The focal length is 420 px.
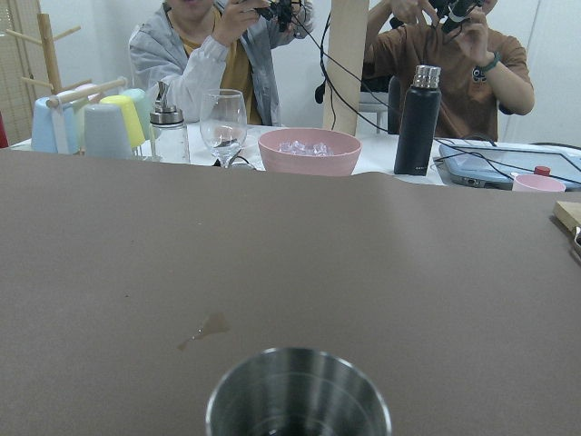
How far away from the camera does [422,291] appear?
1.187 feet

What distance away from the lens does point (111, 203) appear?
0.493m

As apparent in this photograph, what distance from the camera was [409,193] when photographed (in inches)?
21.96

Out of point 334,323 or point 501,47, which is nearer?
point 334,323

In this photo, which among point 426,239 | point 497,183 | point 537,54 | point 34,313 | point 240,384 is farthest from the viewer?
point 537,54

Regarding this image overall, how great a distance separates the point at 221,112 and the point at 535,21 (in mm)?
2195

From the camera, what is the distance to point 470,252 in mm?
425

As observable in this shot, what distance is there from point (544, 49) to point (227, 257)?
2.459m

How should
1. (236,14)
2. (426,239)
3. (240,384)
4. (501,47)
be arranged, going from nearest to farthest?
(240,384)
(426,239)
(236,14)
(501,47)

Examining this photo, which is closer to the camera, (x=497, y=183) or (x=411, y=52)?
(x=497, y=183)

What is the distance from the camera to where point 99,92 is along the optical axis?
2.570 ft

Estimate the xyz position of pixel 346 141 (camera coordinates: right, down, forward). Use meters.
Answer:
(0.110, -0.157, 0.836)

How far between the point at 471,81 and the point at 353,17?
0.616 m

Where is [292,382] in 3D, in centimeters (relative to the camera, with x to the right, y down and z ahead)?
(0.1, 5.0, 13.0)

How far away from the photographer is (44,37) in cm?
91.8

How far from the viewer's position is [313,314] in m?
0.327

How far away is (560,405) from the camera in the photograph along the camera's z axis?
25.8cm

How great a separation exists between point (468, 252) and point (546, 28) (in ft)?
7.586

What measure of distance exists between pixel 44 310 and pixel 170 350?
0.110 metres

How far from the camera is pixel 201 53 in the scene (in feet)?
3.988

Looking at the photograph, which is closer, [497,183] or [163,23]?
[497,183]

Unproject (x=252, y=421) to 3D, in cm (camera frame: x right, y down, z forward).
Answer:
(-1.2, 6.1, 12.7)

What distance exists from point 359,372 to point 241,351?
182mm
